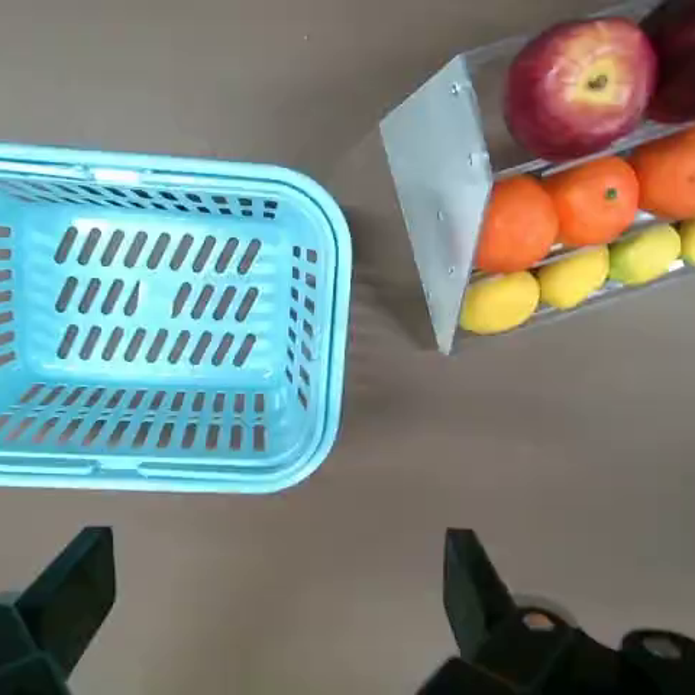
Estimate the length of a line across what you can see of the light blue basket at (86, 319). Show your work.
Actual size ≈ 23.0 cm
Opposite edges: (91, 487), (105, 154)
Size in pixels = √((105 - 91)² + (487 - 154)²) = 333 px
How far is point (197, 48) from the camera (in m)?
0.512
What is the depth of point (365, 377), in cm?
59.5
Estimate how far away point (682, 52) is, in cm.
31.8
